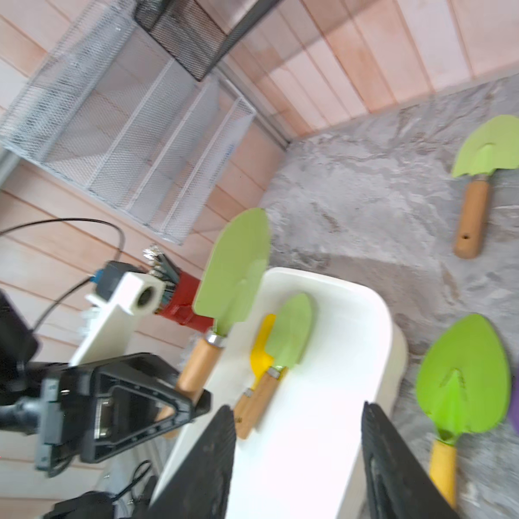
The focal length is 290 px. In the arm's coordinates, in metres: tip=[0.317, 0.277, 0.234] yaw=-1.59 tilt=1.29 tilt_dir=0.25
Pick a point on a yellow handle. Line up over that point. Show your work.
Yellow handle: pixel (443, 453)
Going straight down, the gripper lands at: (502, 485)
Error right in the picture ~ -0.026 m
Error up in the picture ~ 0.018 m
Picture right, in the arm's axes = (cos(yaw), sin(yaw)) = (cos(-1.59), sin(-1.59)) = (-0.019, -1.000)
Picture up, in the arm's axes = (-sin(yaw), cos(yaw)) = (1.000, -0.019)
Move = error right * picture right + error up * picture up = -0.026 * (-0.019, -1.000) + 0.018 * (1.000, -0.019) = (0.018, 0.026) m
Goal = tip + move = (0.317, 0.277) + (0.018, 0.026) = (0.335, 0.303) m
Distance to move = sqrt(0.018**2 + 0.026**2) = 0.032 m
Lined up to begin with (within 0.02 m)? 0.032 >= 0.02, so no
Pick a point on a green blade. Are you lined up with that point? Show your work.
Green blade: pixel (238, 260)
Going straight down, the gripper lands at: (502, 485)
Error right in the picture ~ -0.093 m
Error up in the picture ~ 0.131 m
Picture right, in the arm's axes = (cos(yaw), sin(yaw)) = (cos(-1.59), sin(-1.59)) = (-0.019, -1.000)
Picture up, in the arm's axes = (-sin(yaw), cos(yaw)) = (1.000, -0.019)
Move = error right * picture right + error up * picture up = -0.093 * (-0.019, -1.000) + 0.131 * (1.000, -0.019) = (0.133, 0.091) m
Goal = tip + move = (0.317, 0.277) + (0.133, 0.091) = (0.450, 0.368) m
Distance to move = sqrt(0.133**2 + 0.091**2) = 0.161 m
Lined up (within 0.02 m)? 0.161 >= 0.02, so no
